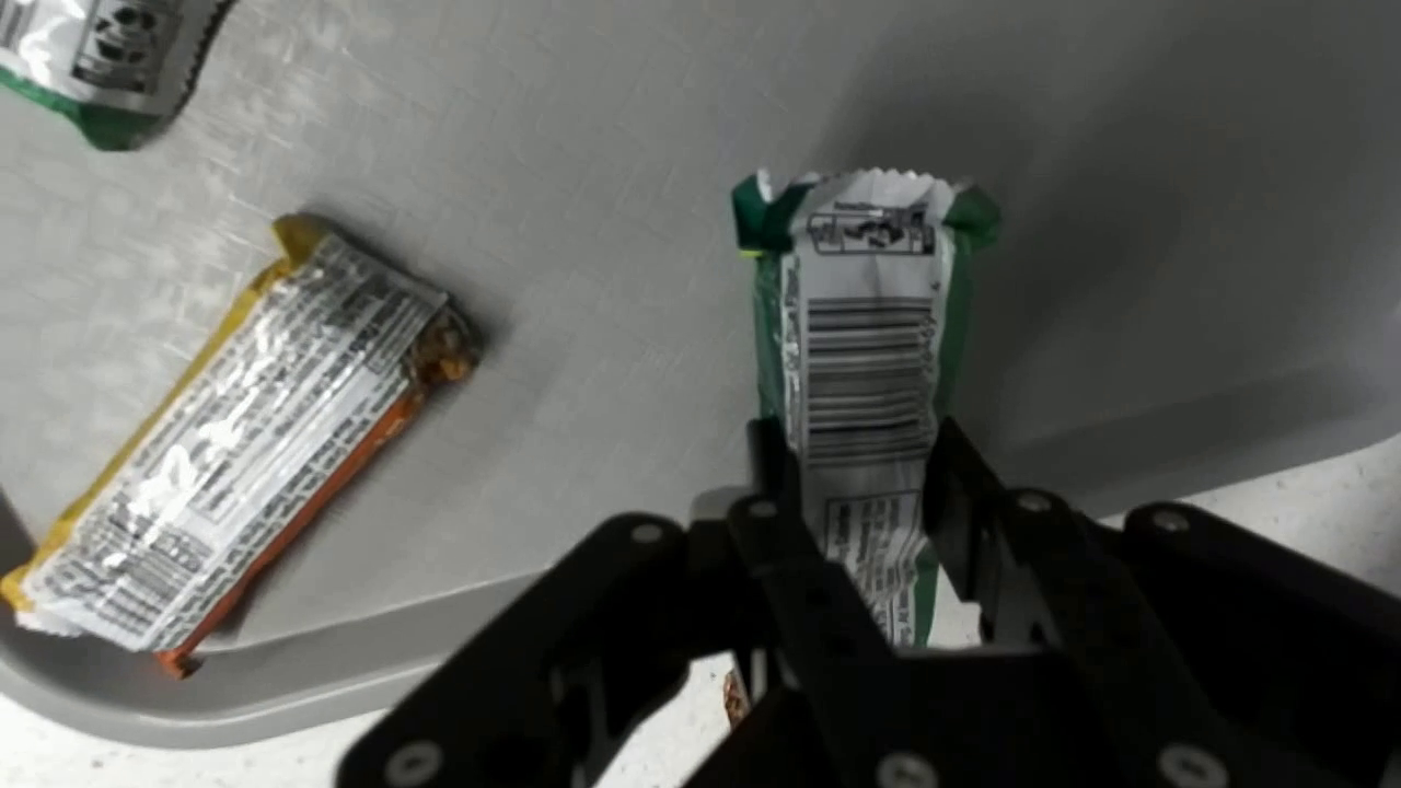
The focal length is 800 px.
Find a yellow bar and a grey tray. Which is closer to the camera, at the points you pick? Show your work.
Yellow bar: pixel (231, 461), depth: about 17.3 cm
Grey tray: pixel (614, 362), depth: about 20.2 cm
Compare the depths: 17.3 < 20.2
Closer: yellow bar
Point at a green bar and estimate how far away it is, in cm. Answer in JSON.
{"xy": [871, 329], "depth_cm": 14.4}
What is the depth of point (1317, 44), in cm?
19.3
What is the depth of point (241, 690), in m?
0.21
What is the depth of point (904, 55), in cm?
18.4
